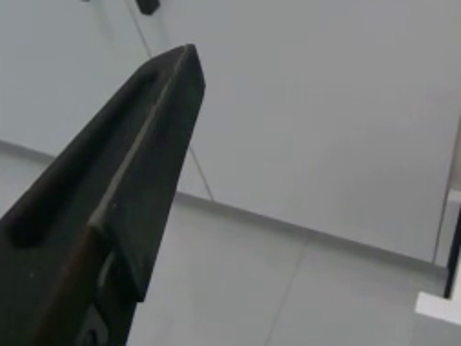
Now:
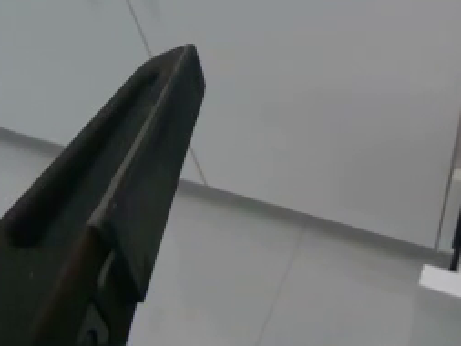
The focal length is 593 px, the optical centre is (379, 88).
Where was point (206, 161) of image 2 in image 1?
[213, 177]
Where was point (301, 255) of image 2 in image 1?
[303, 267]
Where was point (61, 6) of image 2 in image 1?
[76, 38]
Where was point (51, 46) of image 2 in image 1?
[66, 73]
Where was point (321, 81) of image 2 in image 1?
[324, 111]
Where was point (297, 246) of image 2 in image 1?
[300, 259]
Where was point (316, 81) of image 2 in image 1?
[318, 111]
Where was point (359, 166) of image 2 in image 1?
[360, 187]
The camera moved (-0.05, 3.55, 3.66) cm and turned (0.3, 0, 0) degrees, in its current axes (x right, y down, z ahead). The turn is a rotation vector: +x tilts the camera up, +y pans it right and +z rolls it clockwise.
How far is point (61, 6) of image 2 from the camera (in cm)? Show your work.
Same point in image 1: (76, 38)
Lens distortion: small
Corrected for the turn = (76, 38) rotated by (-0.3, 0, 0) degrees = (76, 41)
Disparity in y = 41 - 6 = 35 px
Pixels from centre = 41 - 88 = -47 px
Depth = (focal length * move down - pixels from centre * move ahead) / disparity = (593 * 3.55 - (-47) * 3.66) / 35 = (2105.15 - (-172.02)) / 35 = 2277.17 / 35 = 65.1 cm
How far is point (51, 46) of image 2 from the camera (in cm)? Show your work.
Same point in image 1: (66, 73)
Lens distortion: small
Corrected for the turn = (66, 73) rotated by (-0.3, 0, 0) degrees = (66, 76)
Disparity in y = 76 - 46 = 30 px
Pixels from centre = 76 - 88 = -12 px
Depth = (focal length * move down - pixels from centre * move ahead) / disparity = (593 * 3.55 - (-12) * 3.66) / 30 = (2105.15 - (-43.92)) / 30 = 2149.07 / 30 = 71.6 cm
